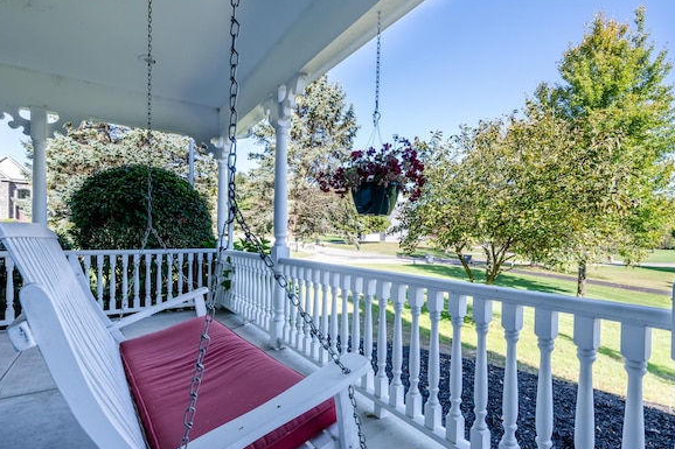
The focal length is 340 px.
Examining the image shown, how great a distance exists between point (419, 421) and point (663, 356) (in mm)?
4729

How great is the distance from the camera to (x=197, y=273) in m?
4.73

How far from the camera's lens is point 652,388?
10.9 feet

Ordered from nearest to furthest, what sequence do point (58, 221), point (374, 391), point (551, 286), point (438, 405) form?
point (438, 405)
point (374, 391)
point (551, 286)
point (58, 221)

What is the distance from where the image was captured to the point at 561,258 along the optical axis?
4736 millimetres

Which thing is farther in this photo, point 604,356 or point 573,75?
point 573,75

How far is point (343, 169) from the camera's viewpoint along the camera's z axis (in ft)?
7.65

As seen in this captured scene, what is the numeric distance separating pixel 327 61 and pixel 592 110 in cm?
434

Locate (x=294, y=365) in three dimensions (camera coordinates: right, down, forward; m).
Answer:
(-0.35, 1.14, 2.78)

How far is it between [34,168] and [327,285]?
4.05m

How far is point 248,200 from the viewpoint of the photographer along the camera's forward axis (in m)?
12.2

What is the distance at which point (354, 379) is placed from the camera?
1.11 m

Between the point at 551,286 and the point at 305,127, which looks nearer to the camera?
the point at 551,286

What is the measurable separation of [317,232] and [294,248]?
43.9 inches

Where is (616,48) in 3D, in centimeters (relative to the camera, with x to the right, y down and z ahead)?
(405, -257, 509)

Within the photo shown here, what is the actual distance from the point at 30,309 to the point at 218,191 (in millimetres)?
4635

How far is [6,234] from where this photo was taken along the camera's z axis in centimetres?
116

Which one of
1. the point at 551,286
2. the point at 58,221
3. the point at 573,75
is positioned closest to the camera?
the point at 573,75

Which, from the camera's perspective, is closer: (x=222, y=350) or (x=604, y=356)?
(x=222, y=350)

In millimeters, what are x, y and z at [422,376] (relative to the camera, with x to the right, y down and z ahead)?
(717, 1287, 2938)

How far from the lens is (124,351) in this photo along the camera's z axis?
1.84 m

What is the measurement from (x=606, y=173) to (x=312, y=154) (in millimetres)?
8819

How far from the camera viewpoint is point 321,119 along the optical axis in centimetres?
1264
